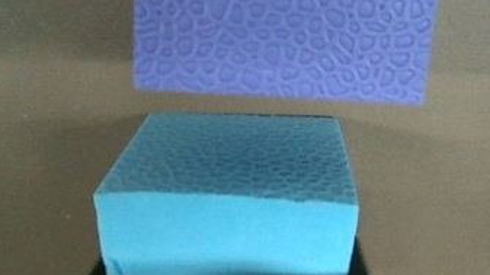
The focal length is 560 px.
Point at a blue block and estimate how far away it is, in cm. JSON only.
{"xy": [229, 213], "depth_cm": 12.4}
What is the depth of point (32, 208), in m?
0.182
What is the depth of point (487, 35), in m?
0.172
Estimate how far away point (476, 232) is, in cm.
18.9
